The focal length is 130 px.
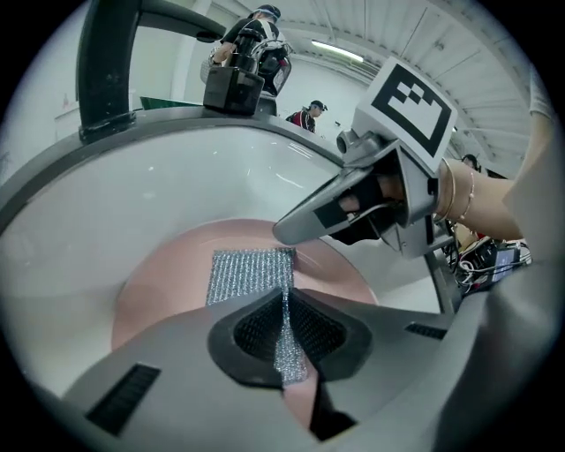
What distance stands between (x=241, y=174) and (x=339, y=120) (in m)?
4.597

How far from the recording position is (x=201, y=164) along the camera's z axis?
0.444 ft

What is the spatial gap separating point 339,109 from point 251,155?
181.63 inches

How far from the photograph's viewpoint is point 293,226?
0.115 m

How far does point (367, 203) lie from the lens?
0.091m

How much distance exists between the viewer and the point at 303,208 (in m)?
0.107

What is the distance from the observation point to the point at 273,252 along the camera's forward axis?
0.139 metres

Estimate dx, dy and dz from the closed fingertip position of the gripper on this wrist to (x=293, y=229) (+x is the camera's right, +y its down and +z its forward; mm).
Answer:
(1, -49, 7)

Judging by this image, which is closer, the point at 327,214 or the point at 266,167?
the point at 327,214

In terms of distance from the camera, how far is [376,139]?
72mm

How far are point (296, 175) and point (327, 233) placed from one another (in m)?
0.141

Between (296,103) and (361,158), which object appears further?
(296,103)

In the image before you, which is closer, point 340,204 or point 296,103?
point 340,204

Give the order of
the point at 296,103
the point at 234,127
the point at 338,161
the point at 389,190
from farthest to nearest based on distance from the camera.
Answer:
1. the point at 296,103
2. the point at 338,161
3. the point at 234,127
4. the point at 389,190

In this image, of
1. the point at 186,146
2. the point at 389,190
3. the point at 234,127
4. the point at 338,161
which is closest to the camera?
the point at 389,190

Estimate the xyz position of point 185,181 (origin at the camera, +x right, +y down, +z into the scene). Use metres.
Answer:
(-0.108, -0.049, 0.125)

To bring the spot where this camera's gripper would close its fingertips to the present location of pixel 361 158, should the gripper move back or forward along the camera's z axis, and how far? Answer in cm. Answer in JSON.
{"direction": "back", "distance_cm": 2.3}

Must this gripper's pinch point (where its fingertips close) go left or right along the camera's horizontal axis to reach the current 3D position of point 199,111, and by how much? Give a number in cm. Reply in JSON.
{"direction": "left", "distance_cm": 11.7}

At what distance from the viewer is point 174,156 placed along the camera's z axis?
0.103 m

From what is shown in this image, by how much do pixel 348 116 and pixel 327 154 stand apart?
4.557 meters

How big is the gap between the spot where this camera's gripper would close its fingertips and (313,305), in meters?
0.033

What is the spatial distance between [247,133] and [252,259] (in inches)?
7.13

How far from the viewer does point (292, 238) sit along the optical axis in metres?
0.121

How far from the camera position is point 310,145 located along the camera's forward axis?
0.634 feet

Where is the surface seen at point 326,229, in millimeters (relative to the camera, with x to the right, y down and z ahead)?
(34, 3, 104)

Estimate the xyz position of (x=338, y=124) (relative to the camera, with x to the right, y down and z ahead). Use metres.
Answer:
(1.646, -3.014, 3.264)

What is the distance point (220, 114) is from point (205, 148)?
6.3 cm
